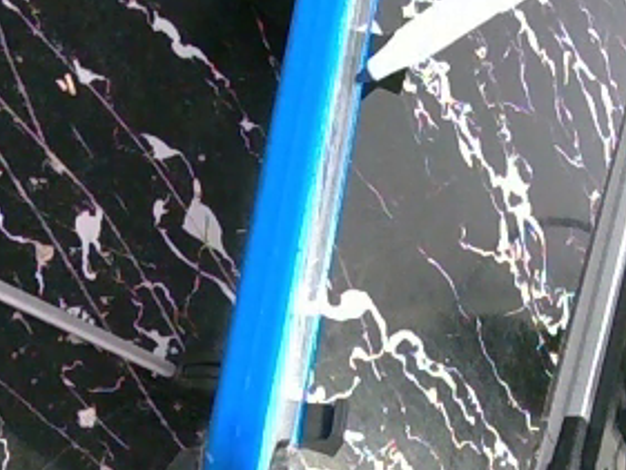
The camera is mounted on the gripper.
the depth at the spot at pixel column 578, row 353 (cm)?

around 53.5 cm

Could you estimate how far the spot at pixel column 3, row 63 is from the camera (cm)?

around 24.4 cm

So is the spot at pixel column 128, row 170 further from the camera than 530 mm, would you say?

no

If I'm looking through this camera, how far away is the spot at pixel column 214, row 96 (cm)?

around 31.1 cm

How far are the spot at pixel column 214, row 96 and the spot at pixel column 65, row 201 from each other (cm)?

around 7.9 cm

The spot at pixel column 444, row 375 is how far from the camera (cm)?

around 40.9 cm

